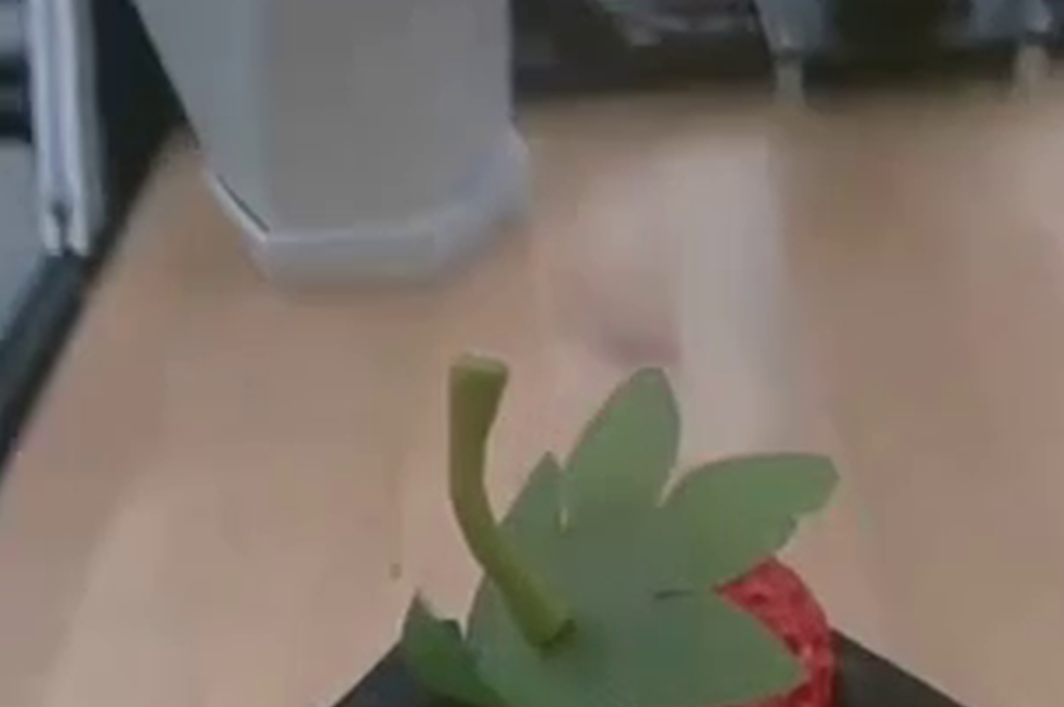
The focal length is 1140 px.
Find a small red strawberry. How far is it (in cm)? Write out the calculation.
Pixel: (642, 656)
Edge pixels: (476, 603), (830, 648)
Apparent span = √((830 − 476)² + (648 − 603)²) = 357 px
Physical span ≈ 2.9 cm
Depth = focal length × physical span / apparent span = 1140 × 2.9 / 357 = 9.3 cm
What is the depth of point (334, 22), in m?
0.377
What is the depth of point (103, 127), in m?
0.513
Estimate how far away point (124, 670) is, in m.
0.326
